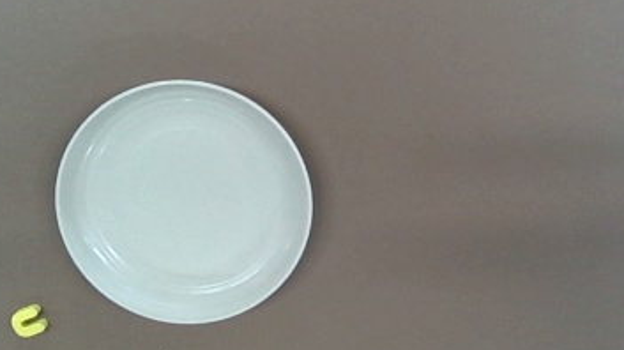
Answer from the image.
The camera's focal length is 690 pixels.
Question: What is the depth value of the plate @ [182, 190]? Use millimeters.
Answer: 550

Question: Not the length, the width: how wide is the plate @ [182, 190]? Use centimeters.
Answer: 19.8

